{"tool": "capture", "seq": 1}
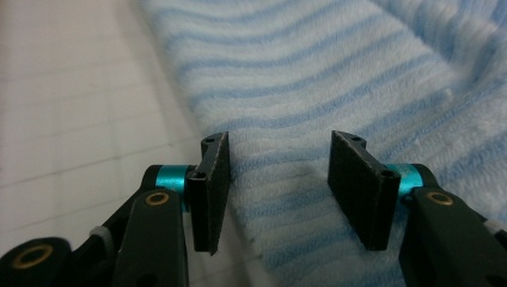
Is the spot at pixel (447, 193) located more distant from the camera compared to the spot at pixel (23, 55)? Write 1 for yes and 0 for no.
0
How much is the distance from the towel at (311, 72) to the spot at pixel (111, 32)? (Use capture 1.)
12.5 cm
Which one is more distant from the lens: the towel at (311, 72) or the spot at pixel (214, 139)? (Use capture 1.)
the towel at (311, 72)
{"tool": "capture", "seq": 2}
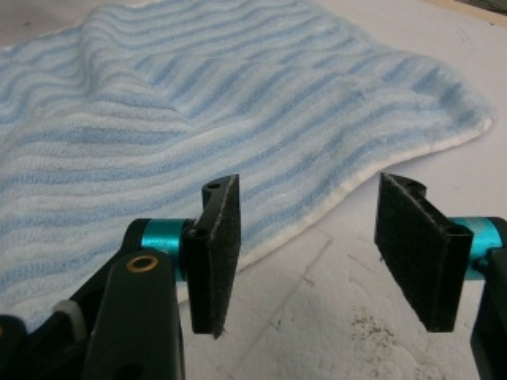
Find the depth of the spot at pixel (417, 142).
19.2 cm
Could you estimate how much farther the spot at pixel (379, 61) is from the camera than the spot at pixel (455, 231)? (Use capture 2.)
17.4 cm
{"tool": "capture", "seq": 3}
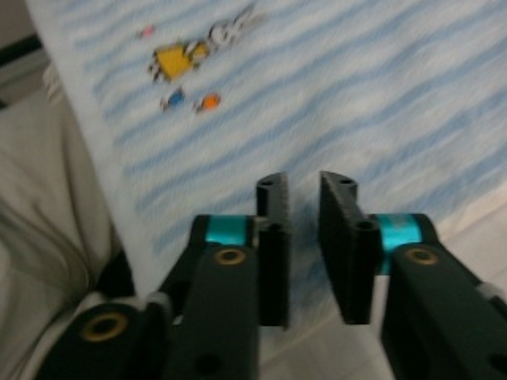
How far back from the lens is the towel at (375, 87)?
15.1 cm
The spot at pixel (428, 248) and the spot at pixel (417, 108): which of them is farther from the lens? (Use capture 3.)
the spot at pixel (417, 108)
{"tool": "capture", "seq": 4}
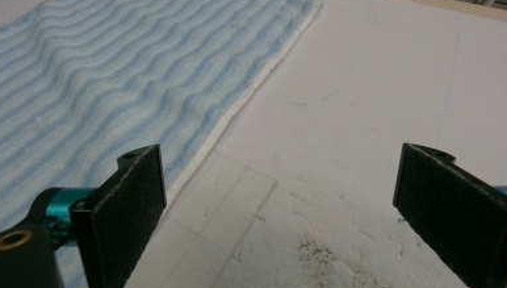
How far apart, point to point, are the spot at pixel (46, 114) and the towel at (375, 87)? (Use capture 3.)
30.2 cm
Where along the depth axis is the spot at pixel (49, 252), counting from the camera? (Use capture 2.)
15.6 cm
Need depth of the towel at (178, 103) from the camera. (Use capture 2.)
21.9 cm
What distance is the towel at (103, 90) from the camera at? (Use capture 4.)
21.2 cm
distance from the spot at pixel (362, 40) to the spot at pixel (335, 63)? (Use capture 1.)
2.8 cm
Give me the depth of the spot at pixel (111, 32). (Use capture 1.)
15.9 cm
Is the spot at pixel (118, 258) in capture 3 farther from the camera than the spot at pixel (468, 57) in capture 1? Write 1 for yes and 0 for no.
1
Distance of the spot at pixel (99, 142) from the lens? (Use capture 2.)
19.8 cm
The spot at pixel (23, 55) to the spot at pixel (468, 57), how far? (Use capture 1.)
27.0 cm
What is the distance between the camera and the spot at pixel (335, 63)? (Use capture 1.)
15.8 cm
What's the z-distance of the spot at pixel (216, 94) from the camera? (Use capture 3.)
15.8 cm
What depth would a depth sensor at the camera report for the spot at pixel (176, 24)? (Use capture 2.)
27.9 cm
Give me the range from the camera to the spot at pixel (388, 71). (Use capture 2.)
23.5 cm
